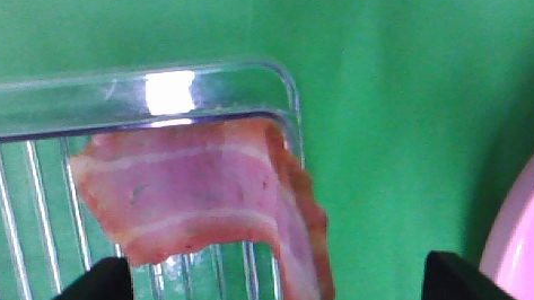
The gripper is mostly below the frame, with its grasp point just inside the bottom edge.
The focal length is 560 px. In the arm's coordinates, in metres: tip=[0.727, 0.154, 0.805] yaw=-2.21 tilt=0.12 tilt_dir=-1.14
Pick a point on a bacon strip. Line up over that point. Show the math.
Bacon strip: at (171, 190)
Going straight down, the gripper lands at: (261, 199)
Offset right in the picture: about -0.028 m
Offset up in the picture: about 0.001 m
Picture right, in the arm's axes = (cos(yaw), sin(yaw)) = (cos(-2.21), sin(-2.21)) = (-0.597, -0.803)
Picture up, in the arm's axes = (-sin(yaw), cos(yaw)) = (0.803, -0.597)
Move = offset right * picture right + offset up * picture up = -0.028 * (-0.597, -0.803) + 0.001 * (0.803, -0.597) = (0.018, 0.022) m
Goal = tip + move = (0.727, 0.154) + (0.018, 0.022) = (0.745, 0.176) m
Length of the move = sqrt(0.018^2 + 0.022^2) = 0.028 m
Lined up before moving (within 0.02 m)? 0.028 >= 0.02, so no
